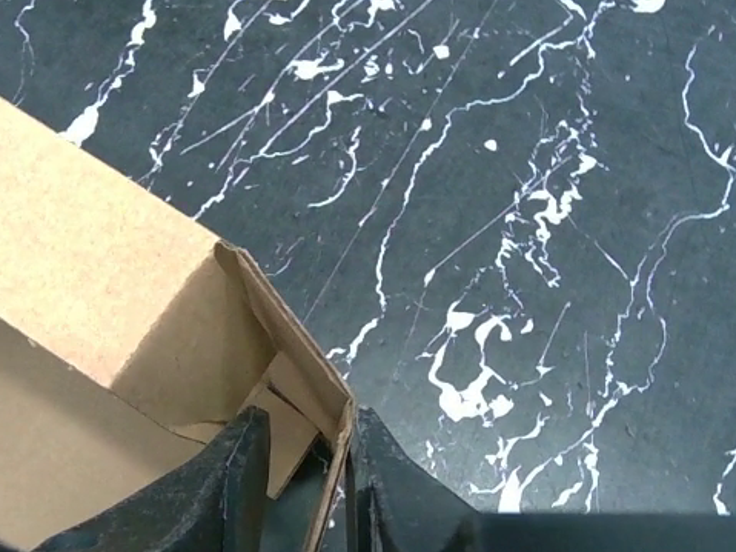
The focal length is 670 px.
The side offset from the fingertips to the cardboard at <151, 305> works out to 21 millimeters to the left.
